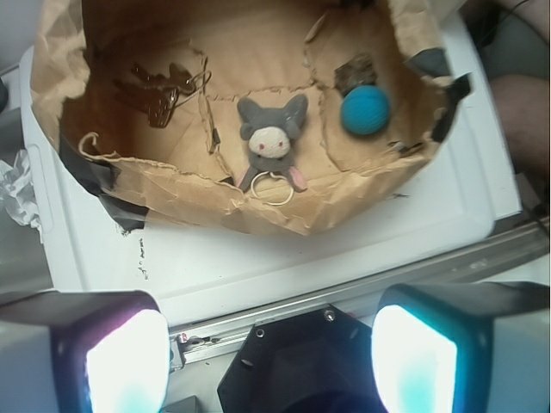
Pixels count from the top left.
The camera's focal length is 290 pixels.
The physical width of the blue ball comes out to 3.8cm.
